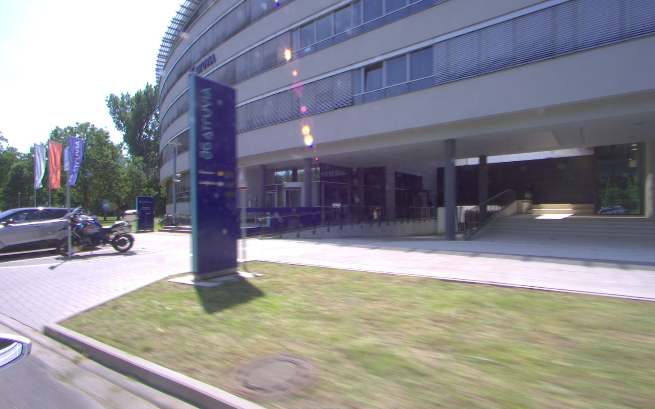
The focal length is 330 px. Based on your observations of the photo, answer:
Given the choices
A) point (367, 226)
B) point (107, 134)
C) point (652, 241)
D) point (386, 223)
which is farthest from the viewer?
point (107, 134)

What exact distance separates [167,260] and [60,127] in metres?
39.5

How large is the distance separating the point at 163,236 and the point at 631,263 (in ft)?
58.8

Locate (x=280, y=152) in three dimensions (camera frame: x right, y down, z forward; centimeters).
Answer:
(-289, -344, 2036)

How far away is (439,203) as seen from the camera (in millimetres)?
34082

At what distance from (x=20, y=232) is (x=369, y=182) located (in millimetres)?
22050

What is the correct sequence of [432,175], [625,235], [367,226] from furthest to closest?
[432,175] → [367,226] → [625,235]

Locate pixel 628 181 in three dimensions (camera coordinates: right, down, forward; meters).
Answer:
(19.51, -1.85, 21.71)

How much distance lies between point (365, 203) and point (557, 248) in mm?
16875

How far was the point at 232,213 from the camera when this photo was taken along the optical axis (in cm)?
701

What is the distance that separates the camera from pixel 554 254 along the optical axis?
9034 millimetres

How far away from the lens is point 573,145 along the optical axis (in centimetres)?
1619

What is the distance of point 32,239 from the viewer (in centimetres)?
1072

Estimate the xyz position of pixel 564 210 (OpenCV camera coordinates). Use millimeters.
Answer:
(17890, -35, 25305)

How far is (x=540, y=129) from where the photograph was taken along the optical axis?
1276cm

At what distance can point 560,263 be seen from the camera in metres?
7.64

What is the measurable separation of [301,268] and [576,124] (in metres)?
11.4

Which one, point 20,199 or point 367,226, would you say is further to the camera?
point 20,199

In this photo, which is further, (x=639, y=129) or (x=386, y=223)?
(x=386, y=223)

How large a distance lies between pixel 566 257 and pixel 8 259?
15.8 metres

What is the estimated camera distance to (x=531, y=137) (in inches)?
559

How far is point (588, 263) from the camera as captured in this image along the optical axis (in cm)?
759

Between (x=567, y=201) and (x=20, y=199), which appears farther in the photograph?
(x=20, y=199)
